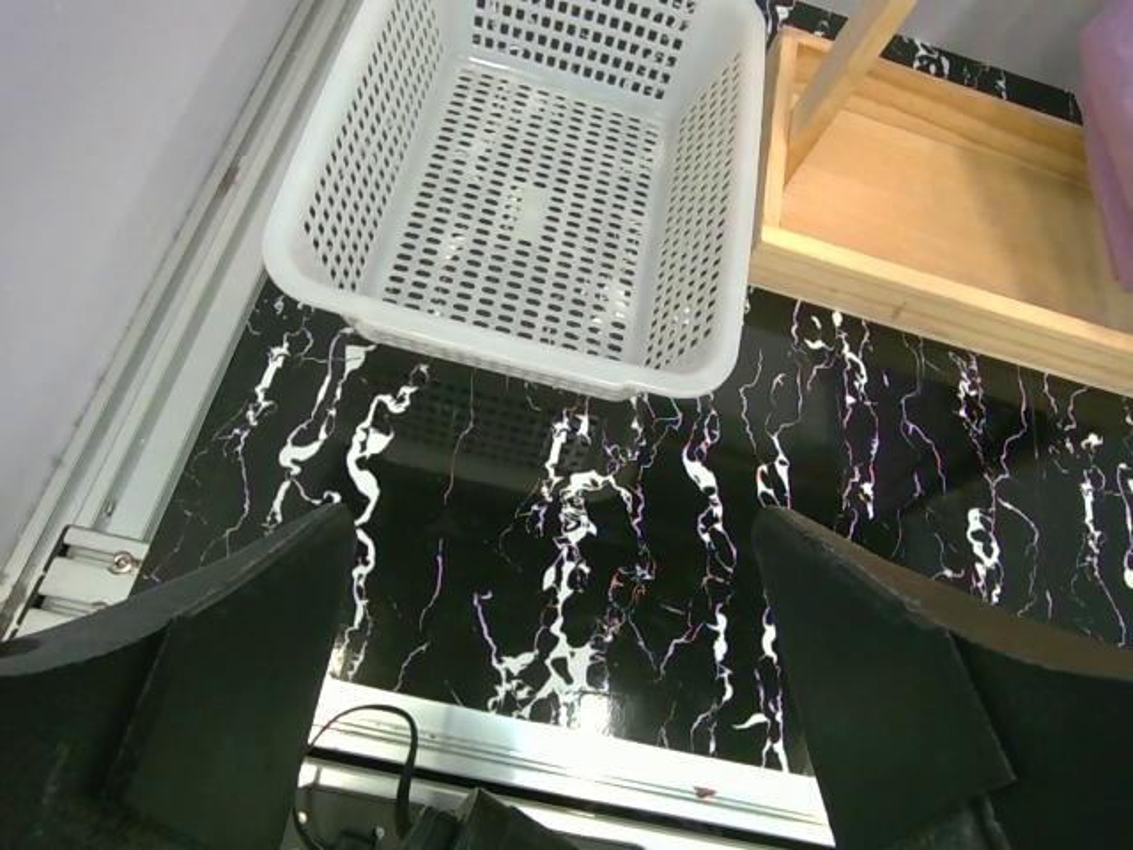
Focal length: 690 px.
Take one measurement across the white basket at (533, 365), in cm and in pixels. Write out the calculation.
True size ≈ 27.6 cm
Edges: (287, 170), (753, 205)
Size in pixels = sqrt((753 - 287)^2 + (205 - 170)^2) = 467 px
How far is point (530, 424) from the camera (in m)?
0.465
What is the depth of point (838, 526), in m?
0.481
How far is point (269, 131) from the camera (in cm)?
53.4
